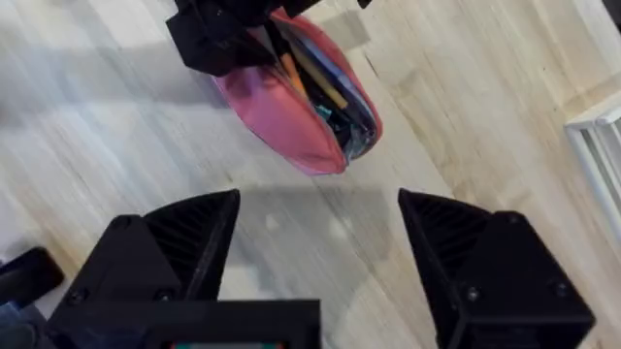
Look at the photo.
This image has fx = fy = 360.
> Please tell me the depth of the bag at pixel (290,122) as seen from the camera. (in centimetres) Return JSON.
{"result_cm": 33.9}
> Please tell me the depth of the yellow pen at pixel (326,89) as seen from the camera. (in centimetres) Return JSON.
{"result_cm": 36.1}
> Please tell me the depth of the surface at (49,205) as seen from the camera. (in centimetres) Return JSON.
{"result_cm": 37.2}
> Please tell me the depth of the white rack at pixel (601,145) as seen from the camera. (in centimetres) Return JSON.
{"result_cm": 44.3}
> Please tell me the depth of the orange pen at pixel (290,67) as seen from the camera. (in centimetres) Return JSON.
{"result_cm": 33.5}
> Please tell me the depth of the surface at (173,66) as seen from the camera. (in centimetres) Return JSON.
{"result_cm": 38.9}
